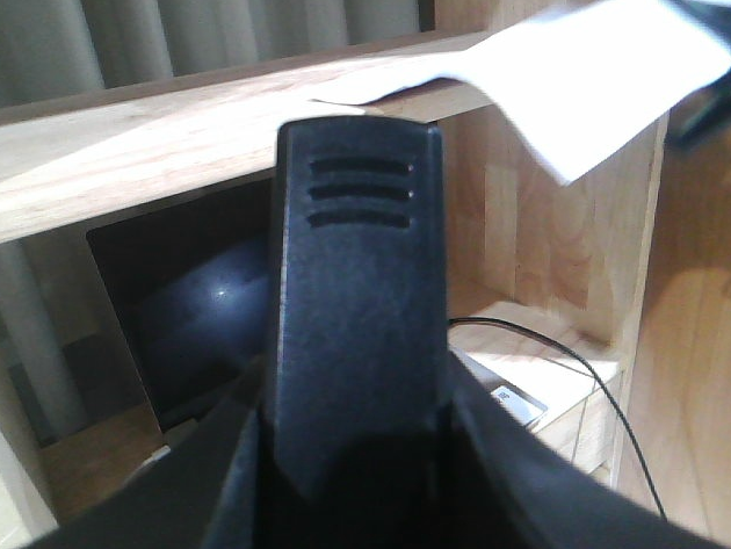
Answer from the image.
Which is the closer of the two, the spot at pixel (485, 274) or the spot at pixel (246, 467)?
the spot at pixel (246, 467)
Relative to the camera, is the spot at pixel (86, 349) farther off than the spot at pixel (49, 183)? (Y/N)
Y
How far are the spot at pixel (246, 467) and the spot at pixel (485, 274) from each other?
71.6 cm
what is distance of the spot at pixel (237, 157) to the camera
28.4 cm
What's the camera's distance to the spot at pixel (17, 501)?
28.6 cm
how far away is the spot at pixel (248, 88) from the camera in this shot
42.7 cm
